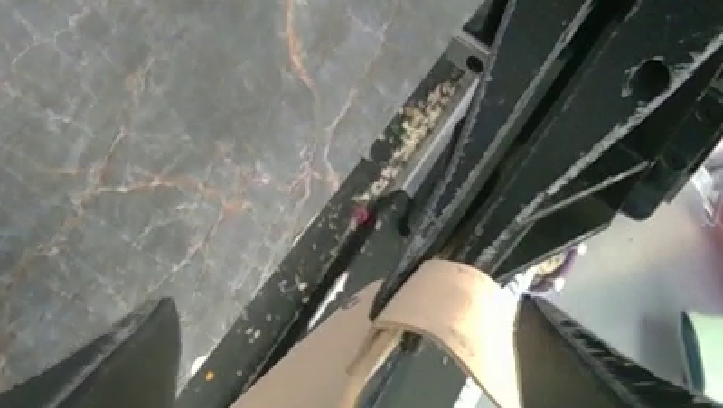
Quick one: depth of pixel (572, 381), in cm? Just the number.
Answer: 11.7
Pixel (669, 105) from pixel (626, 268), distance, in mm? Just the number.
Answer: 497
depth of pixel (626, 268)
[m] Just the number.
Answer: 0.661
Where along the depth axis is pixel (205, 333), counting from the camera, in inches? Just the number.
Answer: 15.2
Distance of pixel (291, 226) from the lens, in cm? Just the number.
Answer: 43.8
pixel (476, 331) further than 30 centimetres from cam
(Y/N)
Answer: N.
